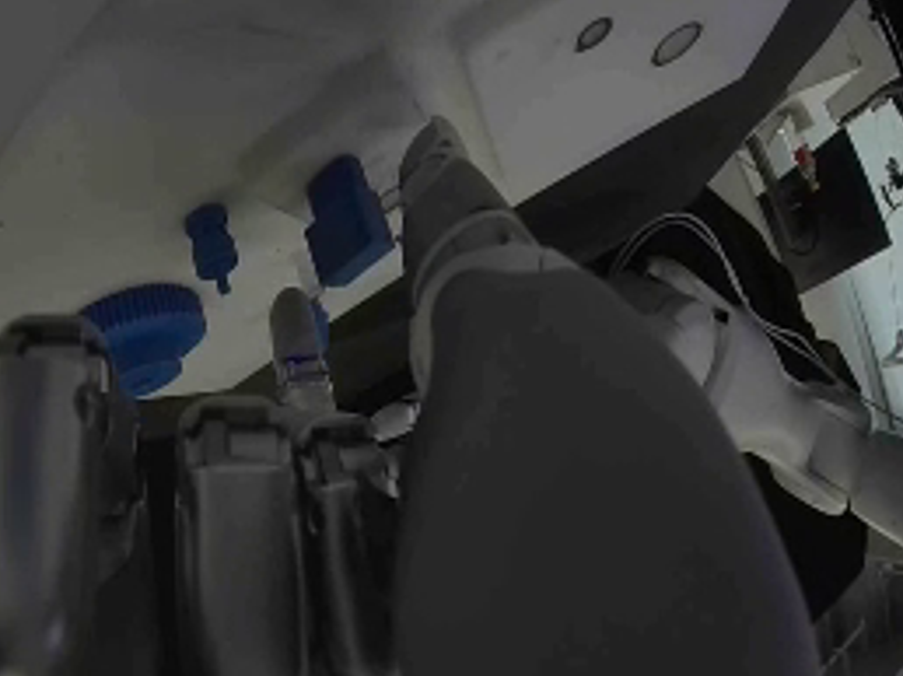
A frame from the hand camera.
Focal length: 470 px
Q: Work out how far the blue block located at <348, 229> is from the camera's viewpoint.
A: 13.0cm
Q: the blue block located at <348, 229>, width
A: 2.2cm
